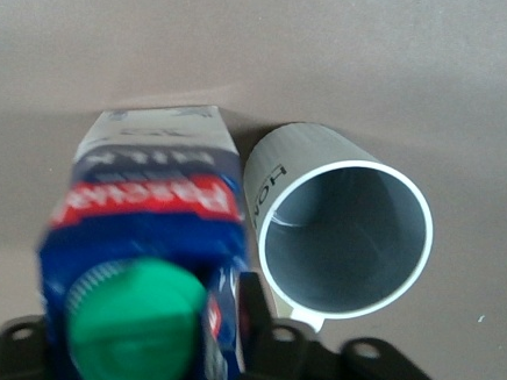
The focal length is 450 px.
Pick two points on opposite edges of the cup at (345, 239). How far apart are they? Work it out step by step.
Real span ~ 11.4 cm
Edge pixels: (305, 123), (371, 312)
Span in pixels = sqrt((371 - 305)**2 + (312 - 123)**2) = 200 px
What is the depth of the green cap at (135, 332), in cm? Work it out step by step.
Real span ~ 3.1 cm
Edge pixels: (68, 332), (198, 332)
Span in pixels = 198 - 68 = 130 px
Distance = focal length * real span / span in pixels = 450 * 3.1 / 130 = 10.7 cm
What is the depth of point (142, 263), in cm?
11.2
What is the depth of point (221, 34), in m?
0.280
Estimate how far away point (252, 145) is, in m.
0.298
